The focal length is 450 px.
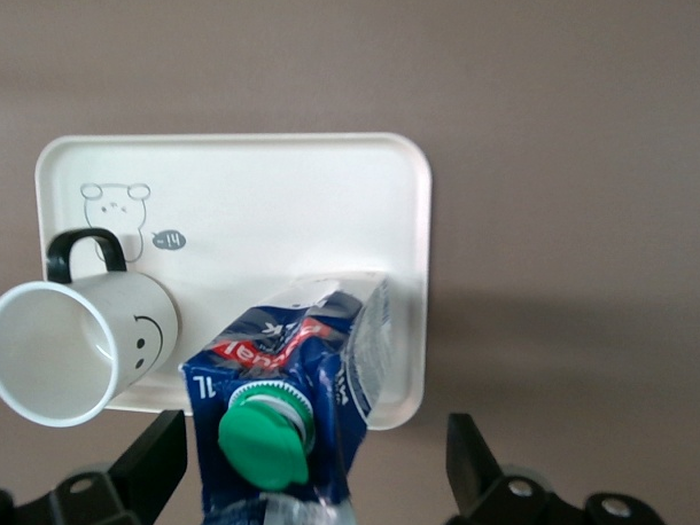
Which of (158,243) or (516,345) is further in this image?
(158,243)

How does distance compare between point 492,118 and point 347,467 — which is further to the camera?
point 492,118

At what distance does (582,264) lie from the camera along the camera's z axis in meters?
0.314

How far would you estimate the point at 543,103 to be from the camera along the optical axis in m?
0.304

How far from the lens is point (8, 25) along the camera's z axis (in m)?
0.346

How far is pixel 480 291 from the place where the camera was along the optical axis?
0.326 meters

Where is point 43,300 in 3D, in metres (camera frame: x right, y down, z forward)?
(-0.207, 0.026, 0.297)

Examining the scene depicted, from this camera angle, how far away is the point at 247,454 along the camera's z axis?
0.140m

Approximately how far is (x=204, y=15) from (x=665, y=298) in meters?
0.390

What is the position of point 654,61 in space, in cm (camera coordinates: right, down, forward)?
(20.3, -13.4, 29.2)

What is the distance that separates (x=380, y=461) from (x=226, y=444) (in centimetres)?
24.1

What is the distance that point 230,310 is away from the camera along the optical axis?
0.350 metres

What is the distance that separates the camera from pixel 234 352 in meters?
0.162

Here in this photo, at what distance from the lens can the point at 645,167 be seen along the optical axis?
30.1cm

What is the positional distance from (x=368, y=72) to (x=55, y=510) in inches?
11.82

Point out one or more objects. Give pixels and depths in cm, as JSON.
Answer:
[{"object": "tray", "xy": [269, 181], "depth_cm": 33.3}, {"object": "milk", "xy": [292, 377], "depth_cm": 14.7}, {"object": "cup", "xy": [85, 343], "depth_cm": 35.0}]

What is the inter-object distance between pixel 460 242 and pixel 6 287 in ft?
1.242

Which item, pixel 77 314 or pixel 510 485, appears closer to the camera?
pixel 510 485
